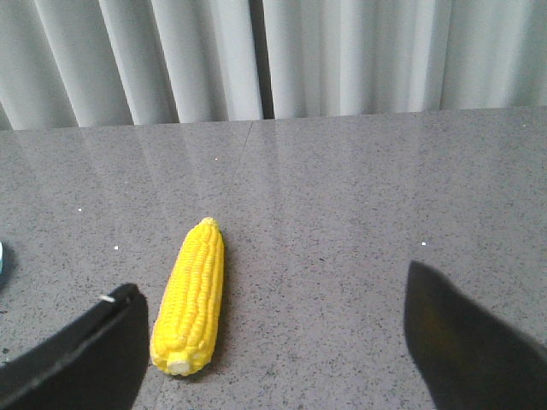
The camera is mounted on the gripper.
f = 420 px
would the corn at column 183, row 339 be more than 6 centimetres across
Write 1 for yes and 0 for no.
0
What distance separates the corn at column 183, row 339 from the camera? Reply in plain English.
The distance from the camera to the corn at column 183, row 339 is 31.1 centimetres.
